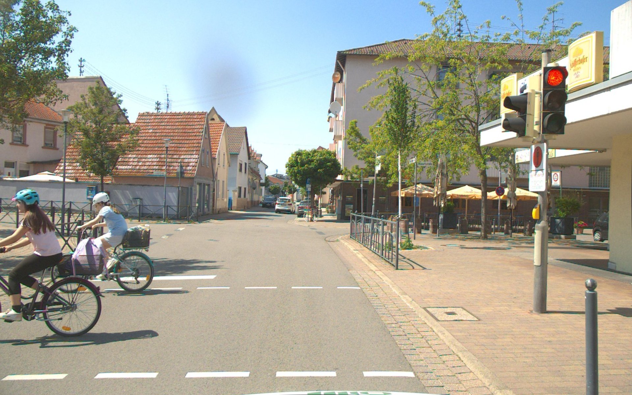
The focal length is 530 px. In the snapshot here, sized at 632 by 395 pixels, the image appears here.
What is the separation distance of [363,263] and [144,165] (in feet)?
99.2

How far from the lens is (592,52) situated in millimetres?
8735

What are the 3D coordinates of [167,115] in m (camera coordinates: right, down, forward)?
(-12.05, -5.88, 41.69)

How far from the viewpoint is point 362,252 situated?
14.5 meters

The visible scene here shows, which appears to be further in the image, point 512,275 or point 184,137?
point 184,137

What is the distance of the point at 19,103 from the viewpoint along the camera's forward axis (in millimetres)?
13191

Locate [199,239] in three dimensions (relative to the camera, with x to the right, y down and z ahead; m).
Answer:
(-4.61, 1.62, 20.18)

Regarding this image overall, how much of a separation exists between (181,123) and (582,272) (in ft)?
116

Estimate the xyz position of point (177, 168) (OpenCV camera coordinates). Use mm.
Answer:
(-10363, -1811, 38312)

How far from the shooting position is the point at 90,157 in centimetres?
3406

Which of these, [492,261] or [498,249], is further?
[498,249]

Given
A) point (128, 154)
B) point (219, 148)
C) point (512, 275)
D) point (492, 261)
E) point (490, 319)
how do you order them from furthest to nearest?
point (219, 148), point (128, 154), point (492, 261), point (512, 275), point (490, 319)

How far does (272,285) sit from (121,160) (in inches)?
1105

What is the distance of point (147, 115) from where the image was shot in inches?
1660

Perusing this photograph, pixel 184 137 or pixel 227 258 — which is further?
pixel 184 137

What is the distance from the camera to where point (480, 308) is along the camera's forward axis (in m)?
7.10

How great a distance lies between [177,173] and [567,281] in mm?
32289

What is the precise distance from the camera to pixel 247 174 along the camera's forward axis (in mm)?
66185

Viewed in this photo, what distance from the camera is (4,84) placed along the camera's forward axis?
1062 cm

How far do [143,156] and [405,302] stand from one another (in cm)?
3536

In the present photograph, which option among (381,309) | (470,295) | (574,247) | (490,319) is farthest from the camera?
(574,247)

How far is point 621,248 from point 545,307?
560 centimetres

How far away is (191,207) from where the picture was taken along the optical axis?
37.3 metres
